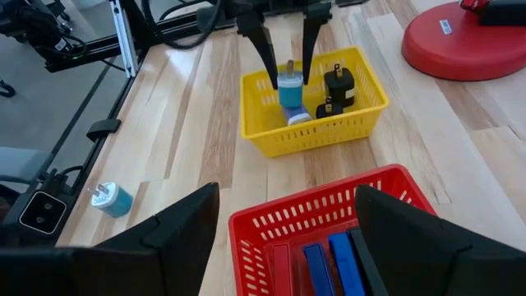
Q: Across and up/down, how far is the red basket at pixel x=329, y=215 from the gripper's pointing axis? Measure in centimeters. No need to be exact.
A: In gripper coordinates, pointing the fingers straight at the red basket at pixel x=329, y=215 calls for a shift of 5 centimeters to the right and 9 centimeters down.
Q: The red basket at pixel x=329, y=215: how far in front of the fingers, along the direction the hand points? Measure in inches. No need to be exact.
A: Close to 4 inches.
